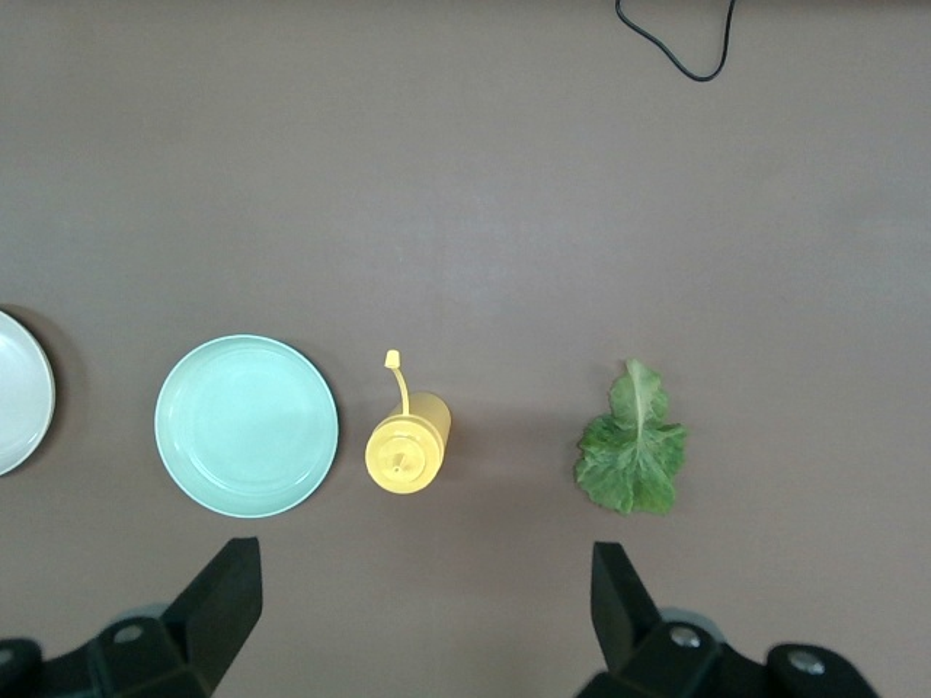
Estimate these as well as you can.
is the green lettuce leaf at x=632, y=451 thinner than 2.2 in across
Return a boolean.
false
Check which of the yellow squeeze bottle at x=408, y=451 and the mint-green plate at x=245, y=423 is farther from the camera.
the mint-green plate
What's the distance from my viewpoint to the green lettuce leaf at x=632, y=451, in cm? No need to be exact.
60 cm
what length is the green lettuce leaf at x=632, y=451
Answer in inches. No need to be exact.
6 in
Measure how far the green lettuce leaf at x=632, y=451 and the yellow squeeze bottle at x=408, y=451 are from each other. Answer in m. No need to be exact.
0.27 m
